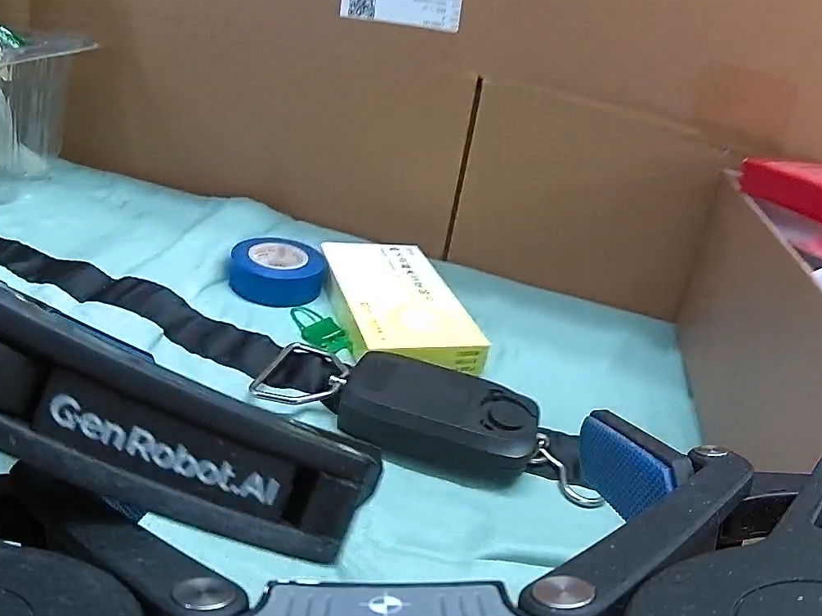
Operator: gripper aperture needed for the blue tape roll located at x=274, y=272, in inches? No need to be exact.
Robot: About 2 in
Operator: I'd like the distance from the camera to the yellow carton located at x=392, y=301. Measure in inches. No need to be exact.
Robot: About 13 in
